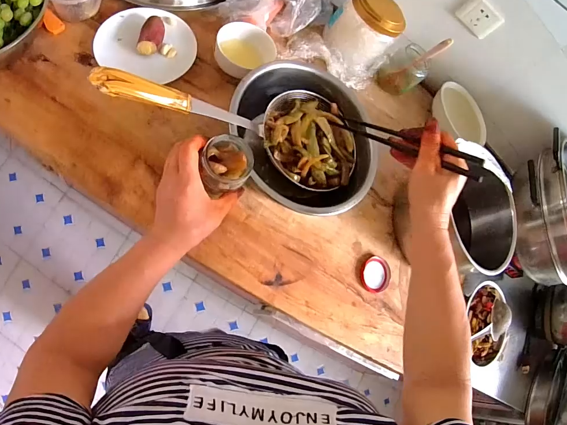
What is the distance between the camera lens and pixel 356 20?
63.1cm

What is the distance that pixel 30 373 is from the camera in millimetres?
236

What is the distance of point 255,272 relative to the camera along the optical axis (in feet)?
1.74

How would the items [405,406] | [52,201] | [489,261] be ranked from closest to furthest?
[405,406]
[489,261]
[52,201]

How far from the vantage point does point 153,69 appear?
1.689ft

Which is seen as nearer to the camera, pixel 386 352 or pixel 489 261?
pixel 386 352

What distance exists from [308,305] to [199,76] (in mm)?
422

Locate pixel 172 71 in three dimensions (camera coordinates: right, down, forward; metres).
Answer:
(-0.179, -0.234, 0.533)

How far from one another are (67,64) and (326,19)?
551 mm

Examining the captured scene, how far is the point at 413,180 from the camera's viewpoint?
382mm

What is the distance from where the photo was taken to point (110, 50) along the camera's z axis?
485mm

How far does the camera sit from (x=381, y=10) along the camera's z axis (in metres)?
0.60

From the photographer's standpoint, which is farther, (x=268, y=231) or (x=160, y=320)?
(x=160, y=320)

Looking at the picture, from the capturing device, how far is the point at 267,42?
0.57 meters

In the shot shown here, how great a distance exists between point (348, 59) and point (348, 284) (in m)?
0.45

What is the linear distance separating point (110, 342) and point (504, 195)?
782mm

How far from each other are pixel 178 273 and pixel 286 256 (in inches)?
34.41

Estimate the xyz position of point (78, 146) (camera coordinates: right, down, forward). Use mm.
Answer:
(-298, -97, 454)

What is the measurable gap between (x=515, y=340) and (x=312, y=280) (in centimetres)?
81.0

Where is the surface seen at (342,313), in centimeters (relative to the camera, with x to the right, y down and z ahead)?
(10.3, 17.0, 57.9)

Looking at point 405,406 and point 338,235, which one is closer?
point 405,406

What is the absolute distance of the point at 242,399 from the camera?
268 millimetres

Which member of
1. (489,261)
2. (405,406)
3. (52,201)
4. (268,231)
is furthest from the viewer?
(52,201)
